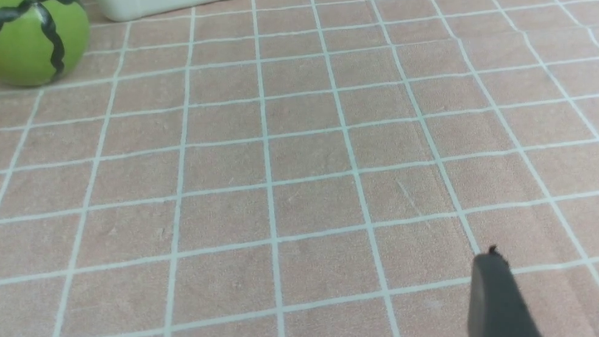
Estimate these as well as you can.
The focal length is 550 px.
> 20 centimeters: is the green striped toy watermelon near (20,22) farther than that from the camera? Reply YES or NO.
YES.
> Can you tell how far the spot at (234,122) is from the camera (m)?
0.348 meters.
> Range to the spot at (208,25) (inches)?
17.5 inches.
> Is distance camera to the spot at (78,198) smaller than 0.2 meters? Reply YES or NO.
NO.
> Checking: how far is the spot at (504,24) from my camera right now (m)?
0.388 meters.
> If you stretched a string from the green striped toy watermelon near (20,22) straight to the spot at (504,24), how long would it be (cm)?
31.7 centimeters.
